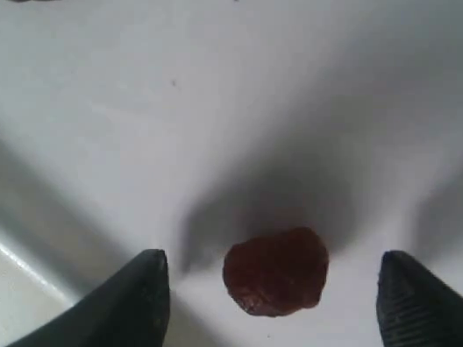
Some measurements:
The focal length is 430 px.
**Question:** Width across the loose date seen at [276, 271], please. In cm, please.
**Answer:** 2.9 cm

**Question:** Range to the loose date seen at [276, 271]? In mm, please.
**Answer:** 110 mm

